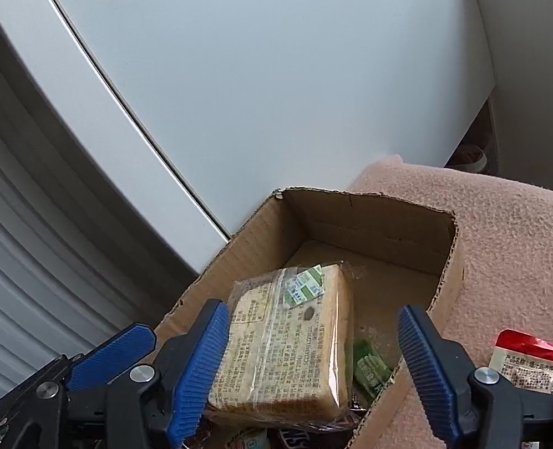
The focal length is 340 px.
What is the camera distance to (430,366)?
2.91 inches

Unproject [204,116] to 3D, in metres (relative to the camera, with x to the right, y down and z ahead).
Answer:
(-0.056, -0.083, 0.250)

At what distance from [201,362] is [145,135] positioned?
18.6 cm

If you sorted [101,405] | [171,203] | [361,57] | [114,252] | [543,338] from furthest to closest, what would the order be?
[114,252], [361,57], [171,203], [543,338], [101,405]

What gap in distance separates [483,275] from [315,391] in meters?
0.15

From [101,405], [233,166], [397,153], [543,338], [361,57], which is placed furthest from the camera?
[397,153]

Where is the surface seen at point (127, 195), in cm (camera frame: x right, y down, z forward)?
(-10.5, -2.0, 22.3)

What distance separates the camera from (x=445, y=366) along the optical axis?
0.235 ft

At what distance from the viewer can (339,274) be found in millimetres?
223

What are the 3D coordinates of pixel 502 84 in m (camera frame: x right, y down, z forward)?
(0.465, -0.295, 0.553)

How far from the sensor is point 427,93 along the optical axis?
42.0cm

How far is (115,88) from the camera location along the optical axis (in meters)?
0.20

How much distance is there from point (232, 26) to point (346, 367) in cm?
26.0

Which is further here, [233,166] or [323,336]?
[233,166]

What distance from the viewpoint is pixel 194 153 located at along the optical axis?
253 mm

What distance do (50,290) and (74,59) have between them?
26.5 cm

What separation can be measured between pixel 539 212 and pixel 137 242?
0.40m

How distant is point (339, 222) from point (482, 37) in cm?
54.1

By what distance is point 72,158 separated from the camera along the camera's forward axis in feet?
0.99

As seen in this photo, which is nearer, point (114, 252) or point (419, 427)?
point (419, 427)

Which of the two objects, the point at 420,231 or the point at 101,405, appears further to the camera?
the point at 420,231

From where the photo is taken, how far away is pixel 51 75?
0.17 m

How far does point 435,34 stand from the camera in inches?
15.85
